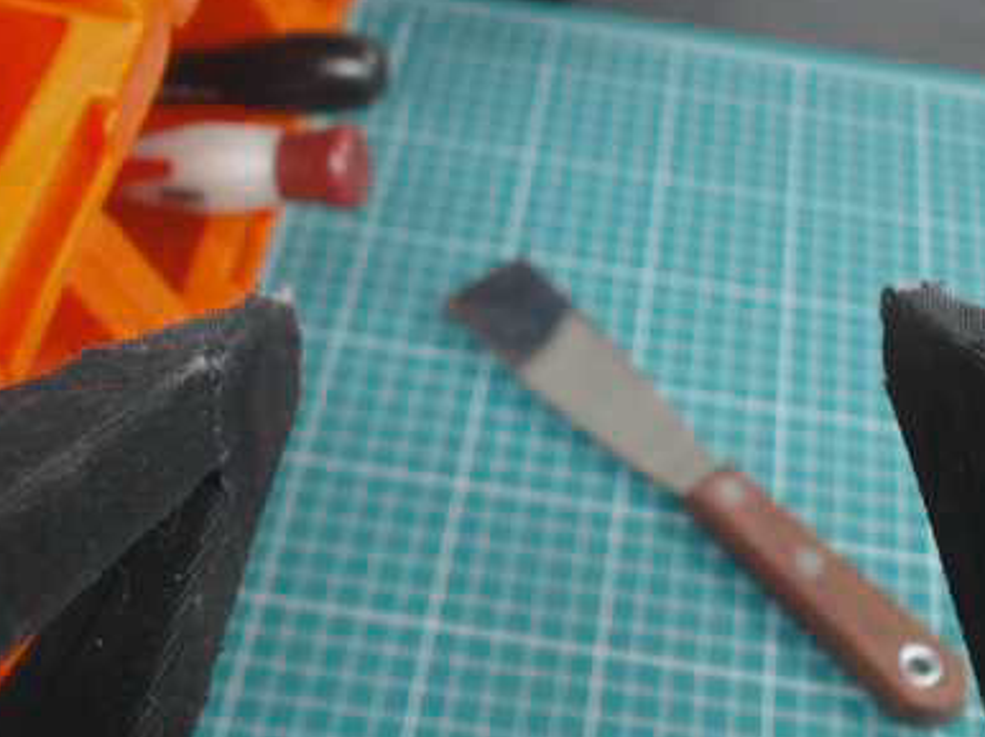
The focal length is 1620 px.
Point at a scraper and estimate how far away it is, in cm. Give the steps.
Position in the image: (692, 475)
Edges: (480, 279), (955, 716)
Apparent size = √((955 - 480)² + (716 - 279)²) = 645 px
Physical size ≈ 21.2 cm
Depth = focal length · physical size / apparent size = 1620 · 21.2 / 645 = 53.2 cm
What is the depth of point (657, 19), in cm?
67.6
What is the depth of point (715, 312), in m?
0.568
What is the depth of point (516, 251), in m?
0.575
